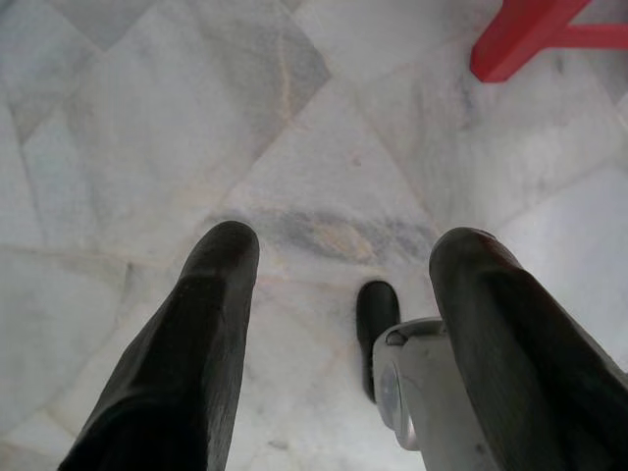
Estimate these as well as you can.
estimated 3D distance, pixel (36, 276) to the stool leg seen at (520, 36)	86.6 centimeters
estimated 3D distance, pixel (165, 245) to pixel (369, 248)	34.7 centimeters
estimated 3D distance, pixel (487, 195) to pixel (347, 336)	33.2 centimeters
